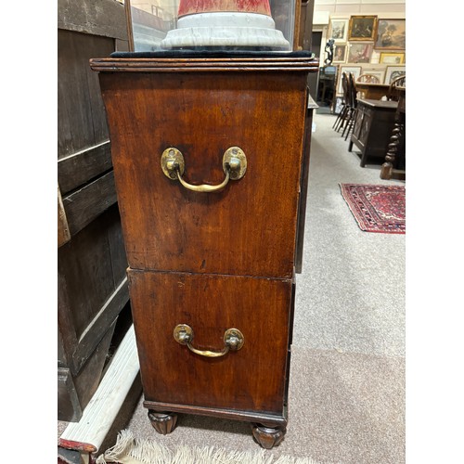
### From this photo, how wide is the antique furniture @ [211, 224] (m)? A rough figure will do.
0.42 m

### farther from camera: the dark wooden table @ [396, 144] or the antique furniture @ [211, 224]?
The dark wooden table

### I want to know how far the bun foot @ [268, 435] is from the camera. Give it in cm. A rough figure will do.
150 cm

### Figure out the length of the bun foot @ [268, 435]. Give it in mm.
93 mm

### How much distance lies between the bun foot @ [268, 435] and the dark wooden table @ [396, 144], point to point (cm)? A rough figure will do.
336 cm

